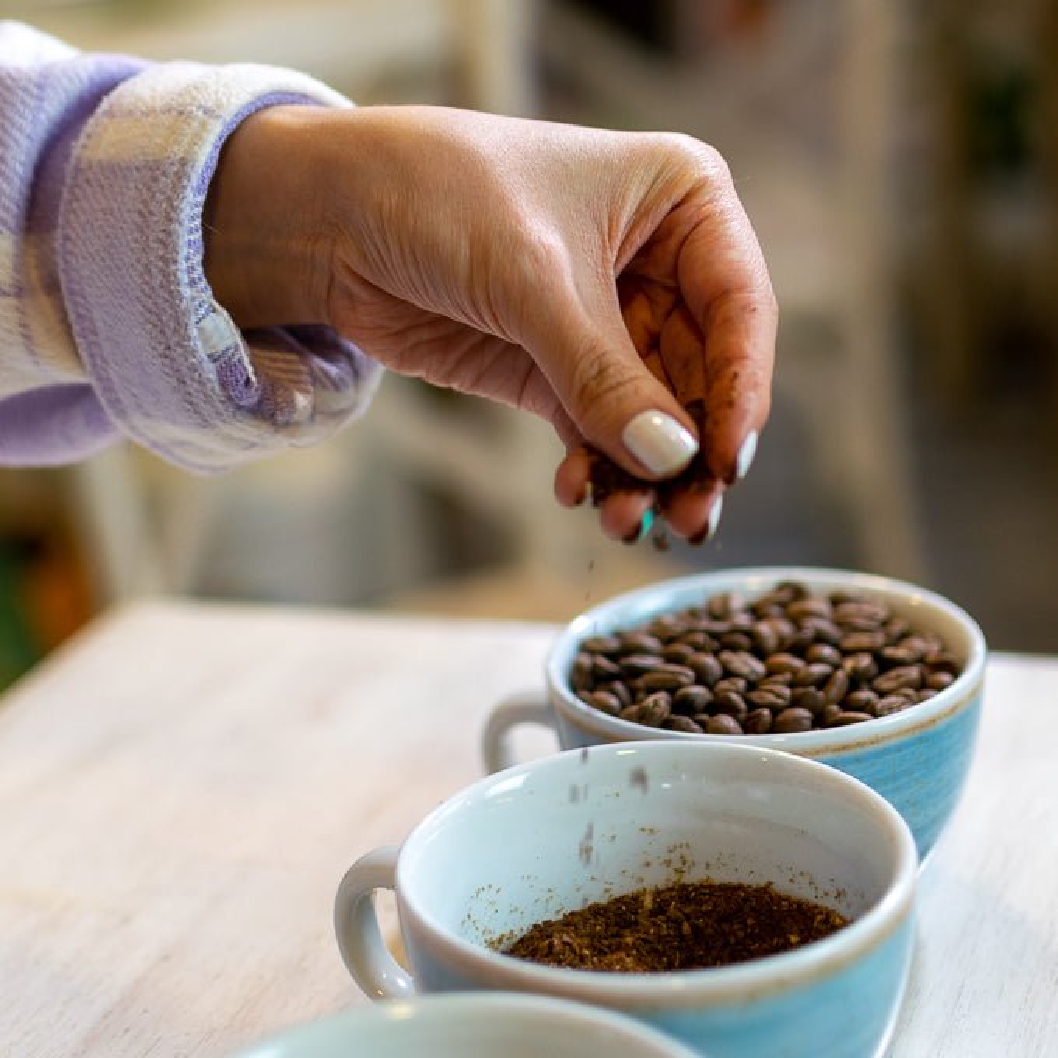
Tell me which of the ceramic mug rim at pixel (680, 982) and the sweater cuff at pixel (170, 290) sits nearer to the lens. The ceramic mug rim.
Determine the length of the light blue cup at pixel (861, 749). 4.4 in.
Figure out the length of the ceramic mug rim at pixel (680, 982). 3.8 in.
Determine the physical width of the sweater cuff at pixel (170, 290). 4.0 in.
